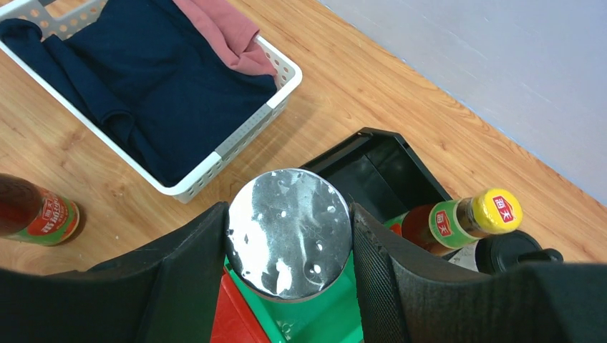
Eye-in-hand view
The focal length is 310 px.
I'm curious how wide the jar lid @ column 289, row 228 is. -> Roughly 53 mm.
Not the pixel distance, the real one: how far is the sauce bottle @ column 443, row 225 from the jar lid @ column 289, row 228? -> Roughly 177 mm.
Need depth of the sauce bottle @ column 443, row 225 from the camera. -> Roughly 257 mm.
